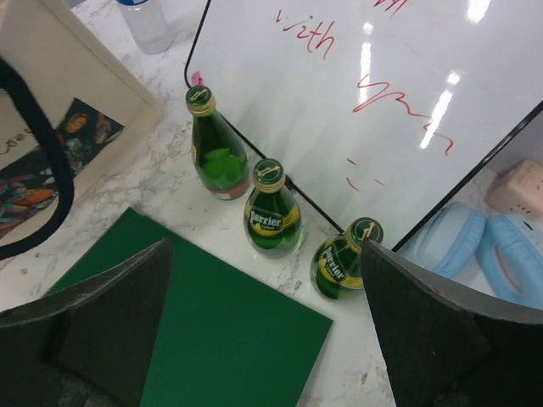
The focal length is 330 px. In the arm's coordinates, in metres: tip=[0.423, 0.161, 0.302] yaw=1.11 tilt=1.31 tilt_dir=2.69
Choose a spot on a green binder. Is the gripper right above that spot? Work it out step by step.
Green binder: at (238, 343)
Where the gripper would land: (272, 321)
Gap right in the picture ~ -0.039 m
Gap up in the picture ~ -0.026 m
Picture right, in the arm's axes = (cos(yaw), sin(yaw)) = (cos(1.11), sin(1.11)) = (0.445, 0.896)
Picture up, in the arm's axes = (-sin(yaw), cos(yaw)) = (-0.896, 0.445)
Move = gap right * picture right + gap up * picture up = -0.039 * (0.445, 0.896) + (-0.026) * (-0.896, 0.445) = (0.006, -0.047) m
Target = tip + move = (0.423, 0.161) + (0.006, -0.047) = (0.429, 0.114) m
Length of the move = sqrt(0.006**2 + (-0.047)**2) = 0.047 m
Lined up (within 0.02 m)? 0.047 >= 0.02, so no
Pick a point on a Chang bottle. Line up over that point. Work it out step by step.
Chang bottle: at (219, 157)
Where the gripper would land: (272, 321)
Gap right in the picture ~ -0.059 m
Gap up in the picture ~ 0.170 m
Picture right, in the arm's axes = (cos(yaw), sin(yaw)) = (cos(1.11), sin(1.11)) = (0.445, 0.896)
Picture up, in the arm's axes = (-sin(yaw), cos(yaw)) = (-0.896, 0.445)
Move = gap right * picture right + gap up * picture up = -0.059 * (0.445, 0.896) + 0.170 * (-0.896, 0.445) = (-0.179, 0.023) m
Target = tip + move = (0.423, 0.161) + (-0.179, 0.023) = (0.244, 0.184) m
Length of the move = sqrt((-0.179)**2 + 0.023**2) = 0.180 m
Lined up before the move (within 0.02 m)? 0.180 >= 0.02, so no
